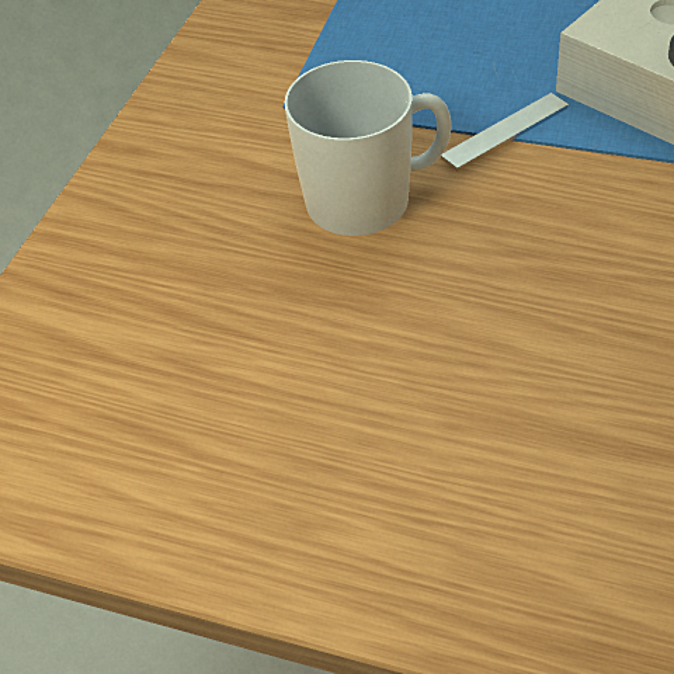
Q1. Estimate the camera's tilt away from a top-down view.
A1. 41°.

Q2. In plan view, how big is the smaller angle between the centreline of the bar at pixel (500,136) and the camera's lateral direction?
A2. 37°.

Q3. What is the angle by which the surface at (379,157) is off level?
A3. 88°.

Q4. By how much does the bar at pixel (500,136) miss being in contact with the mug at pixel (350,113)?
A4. 2 cm.

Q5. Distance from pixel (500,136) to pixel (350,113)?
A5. 12 cm.

